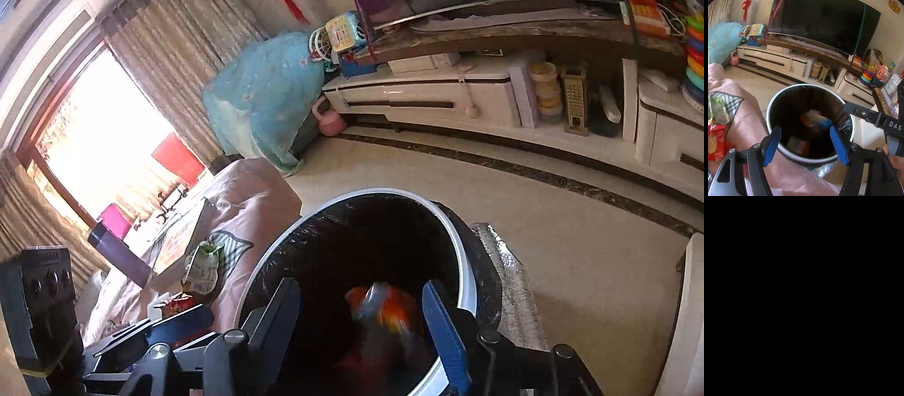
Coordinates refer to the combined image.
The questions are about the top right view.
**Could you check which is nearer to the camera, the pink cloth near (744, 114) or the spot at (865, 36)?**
the pink cloth near (744, 114)

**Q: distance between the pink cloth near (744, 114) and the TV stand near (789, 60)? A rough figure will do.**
84cm

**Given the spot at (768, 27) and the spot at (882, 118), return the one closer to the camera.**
the spot at (882, 118)

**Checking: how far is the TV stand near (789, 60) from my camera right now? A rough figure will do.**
89cm

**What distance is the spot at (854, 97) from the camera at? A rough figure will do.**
90cm

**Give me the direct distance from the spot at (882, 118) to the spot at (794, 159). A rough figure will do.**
15cm

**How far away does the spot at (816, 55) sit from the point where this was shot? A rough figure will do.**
80cm

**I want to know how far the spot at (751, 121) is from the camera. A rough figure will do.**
16cm

